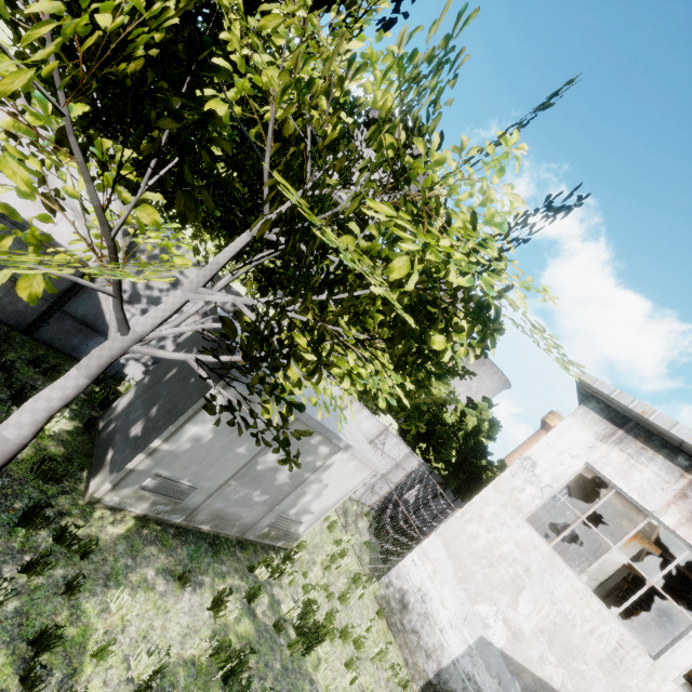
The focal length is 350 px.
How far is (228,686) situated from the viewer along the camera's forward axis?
5.48m

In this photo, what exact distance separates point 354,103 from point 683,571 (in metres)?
19.5

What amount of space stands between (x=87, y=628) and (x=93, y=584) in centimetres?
57

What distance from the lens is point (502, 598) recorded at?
9844 millimetres

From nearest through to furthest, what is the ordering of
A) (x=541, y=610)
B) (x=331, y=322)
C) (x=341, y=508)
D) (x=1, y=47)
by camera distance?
1. (x=1, y=47)
2. (x=331, y=322)
3. (x=541, y=610)
4. (x=341, y=508)

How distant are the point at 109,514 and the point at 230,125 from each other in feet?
33.2

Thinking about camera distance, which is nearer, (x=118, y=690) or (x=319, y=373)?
(x=319, y=373)

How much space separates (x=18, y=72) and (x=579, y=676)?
1343 cm

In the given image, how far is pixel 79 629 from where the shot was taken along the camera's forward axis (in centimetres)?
446

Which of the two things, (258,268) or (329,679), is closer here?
(329,679)

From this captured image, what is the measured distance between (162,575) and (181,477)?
159cm

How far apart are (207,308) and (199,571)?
575 cm

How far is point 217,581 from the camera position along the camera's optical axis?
6.80 metres

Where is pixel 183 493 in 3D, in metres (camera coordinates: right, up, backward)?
(-3.08, -2.80, -6.55)

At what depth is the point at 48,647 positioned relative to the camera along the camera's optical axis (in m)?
3.91

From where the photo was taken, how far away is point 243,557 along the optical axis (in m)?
7.87

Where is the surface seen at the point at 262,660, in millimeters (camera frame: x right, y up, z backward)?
(-1532, -5741, -6324)

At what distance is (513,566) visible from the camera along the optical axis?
398 inches

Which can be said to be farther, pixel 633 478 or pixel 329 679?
pixel 633 478

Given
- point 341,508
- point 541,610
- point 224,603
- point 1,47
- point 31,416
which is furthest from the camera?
point 341,508

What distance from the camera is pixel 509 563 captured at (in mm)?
10180

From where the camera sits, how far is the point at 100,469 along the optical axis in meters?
6.04

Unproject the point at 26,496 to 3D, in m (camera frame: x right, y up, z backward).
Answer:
(-4.70, -2.22, -5.09)
